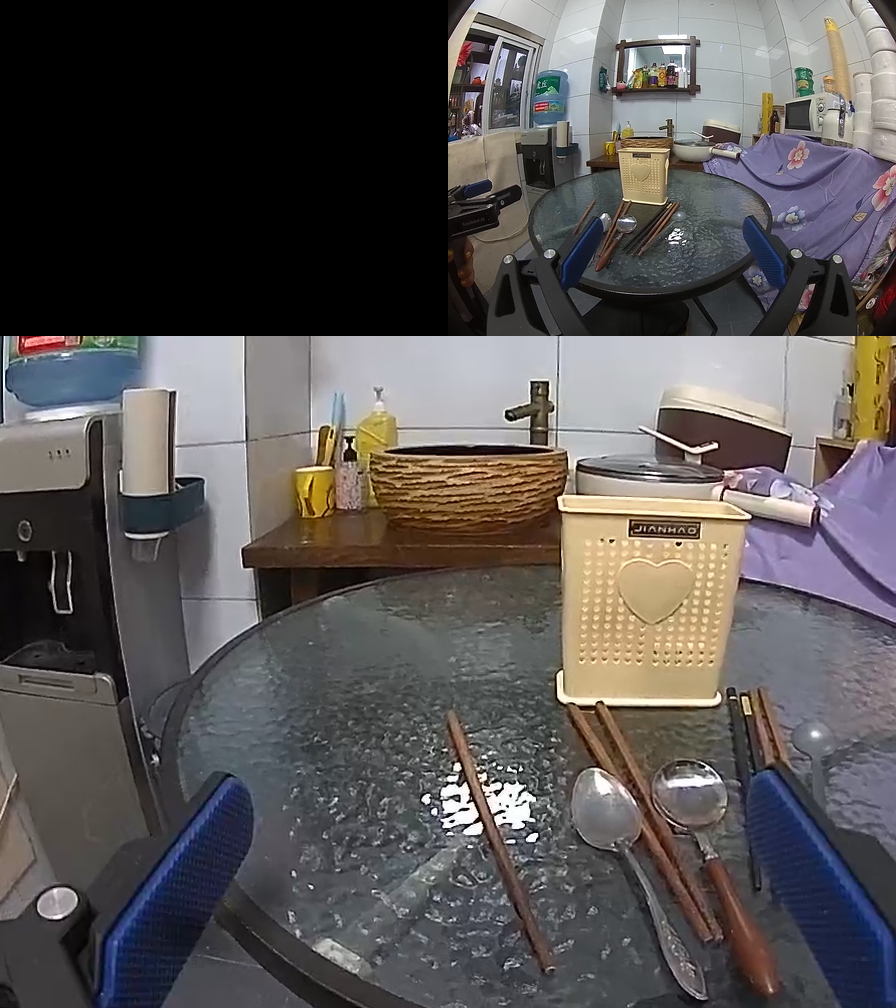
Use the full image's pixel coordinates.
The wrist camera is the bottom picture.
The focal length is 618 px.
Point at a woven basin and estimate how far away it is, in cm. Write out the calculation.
Pixel: (469, 485)
Edges: (372, 490), (564, 490)
Size in the image = 564 - 372 = 192 px
True size ≈ 35.6 cm
Distance from the camera = focal length · true size / size in the image = 618 · 35.6 / 192 = 114.6 cm
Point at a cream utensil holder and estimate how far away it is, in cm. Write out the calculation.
Pixel: (650, 614)
Edges: (562, 600), (733, 605)
Size in the image = √((733 - 562)² + (605 - 600)²) = 171 px
True size ≈ 13.3 cm
Distance from the camera = focal length · true size / size in the image = 618 · 13.3 / 171 = 48.1 cm
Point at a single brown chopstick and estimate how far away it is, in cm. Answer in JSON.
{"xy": [499, 843], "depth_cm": 32.1}
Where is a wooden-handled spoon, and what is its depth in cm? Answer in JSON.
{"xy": [711, 864], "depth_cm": 28.8}
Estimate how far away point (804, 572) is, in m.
0.967
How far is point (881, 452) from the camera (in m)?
1.156
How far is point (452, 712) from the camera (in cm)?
47.0
